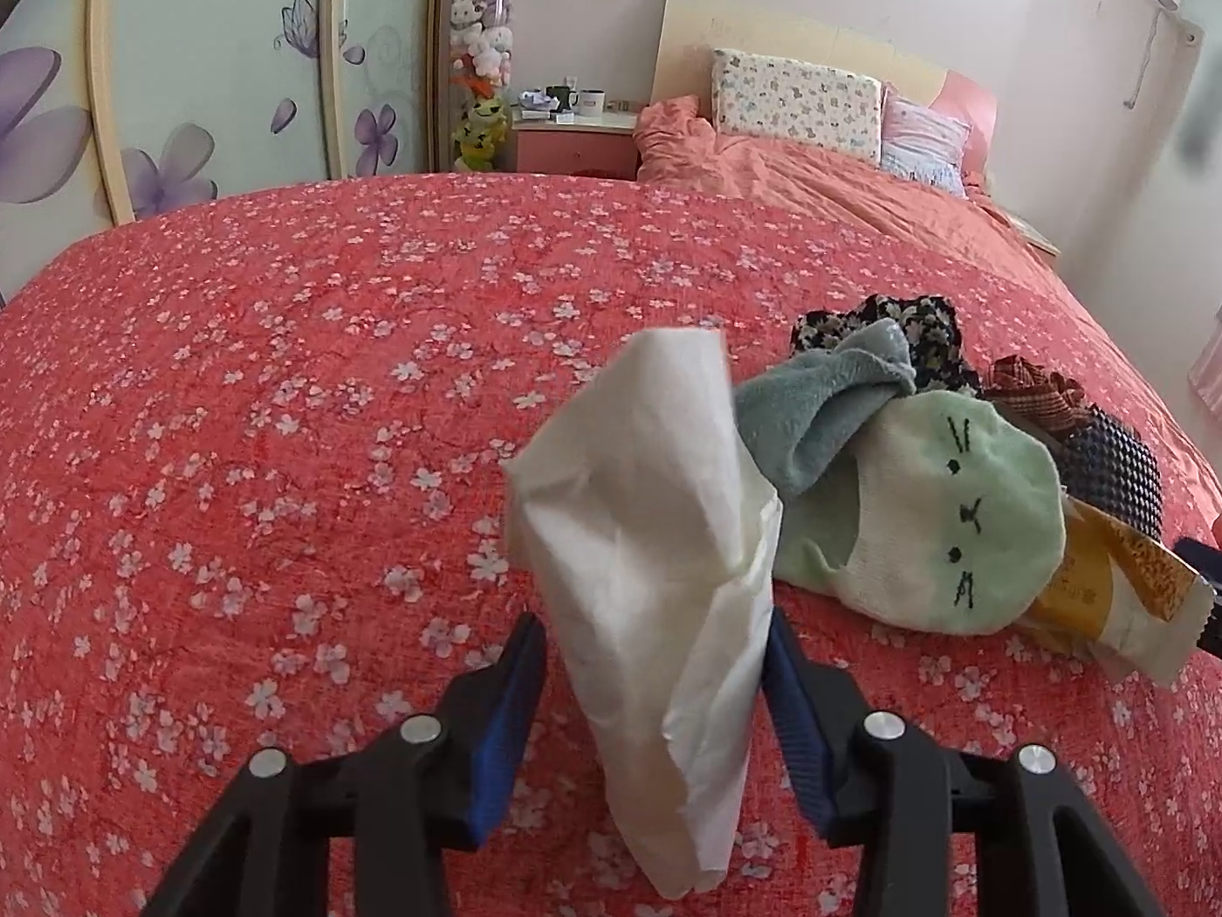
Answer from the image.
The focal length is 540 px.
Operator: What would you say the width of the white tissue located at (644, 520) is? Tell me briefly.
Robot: Probably around 4.2cm.
